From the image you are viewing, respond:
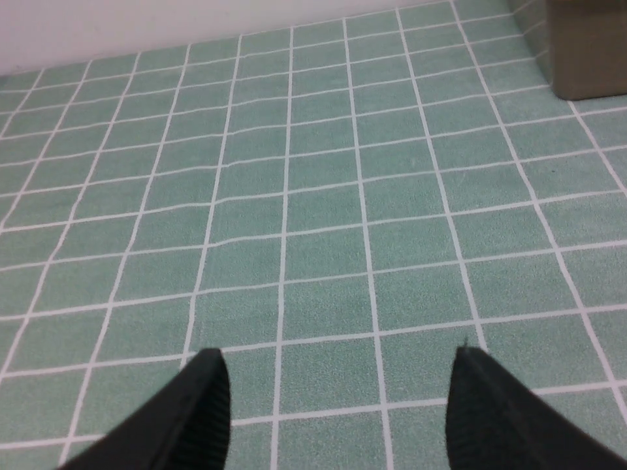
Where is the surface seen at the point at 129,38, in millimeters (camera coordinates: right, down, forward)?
(-175, -187, 570)

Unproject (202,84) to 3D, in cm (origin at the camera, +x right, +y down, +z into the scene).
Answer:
(-9.3, -12.7, 50.3)

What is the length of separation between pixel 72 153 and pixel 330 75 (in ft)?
0.689

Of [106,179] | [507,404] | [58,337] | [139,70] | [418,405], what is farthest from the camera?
[139,70]

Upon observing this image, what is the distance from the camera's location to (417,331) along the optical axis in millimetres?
284

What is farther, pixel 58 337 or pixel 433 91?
pixel 433 91

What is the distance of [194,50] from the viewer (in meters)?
0.554

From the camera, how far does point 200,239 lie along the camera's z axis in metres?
0.360

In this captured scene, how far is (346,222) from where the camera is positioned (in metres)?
0.348

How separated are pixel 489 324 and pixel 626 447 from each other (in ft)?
0.249

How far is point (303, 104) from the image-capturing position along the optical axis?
0.453 meters

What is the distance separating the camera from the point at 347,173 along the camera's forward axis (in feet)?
1.254

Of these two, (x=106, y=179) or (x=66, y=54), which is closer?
(x=106, y=179)

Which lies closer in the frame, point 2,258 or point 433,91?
point 2,258

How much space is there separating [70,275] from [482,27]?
375 millimetres

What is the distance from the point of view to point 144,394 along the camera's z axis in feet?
0.932

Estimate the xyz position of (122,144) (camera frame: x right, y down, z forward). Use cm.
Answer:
(-14.5, -6.9, 45.4)

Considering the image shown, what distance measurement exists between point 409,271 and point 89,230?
0.682ft

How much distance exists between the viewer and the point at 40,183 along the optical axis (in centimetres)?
43.3

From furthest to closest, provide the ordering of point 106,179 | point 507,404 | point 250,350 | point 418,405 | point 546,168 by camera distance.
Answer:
point 106,179
point 546,168
point 250,350
point 418,405
point 507,404

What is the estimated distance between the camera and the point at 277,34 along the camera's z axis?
0.551 metres

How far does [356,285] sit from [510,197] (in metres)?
0.108

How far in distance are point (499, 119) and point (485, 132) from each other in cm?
1.8
